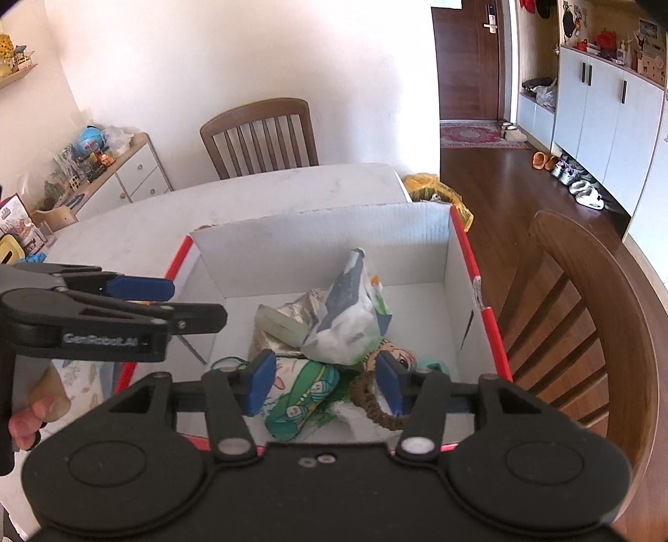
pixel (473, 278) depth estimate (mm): 206
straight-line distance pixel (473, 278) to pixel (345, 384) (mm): 136
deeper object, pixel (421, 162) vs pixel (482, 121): pixel (482, 121)
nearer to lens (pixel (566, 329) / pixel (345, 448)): pixel (345, 448)
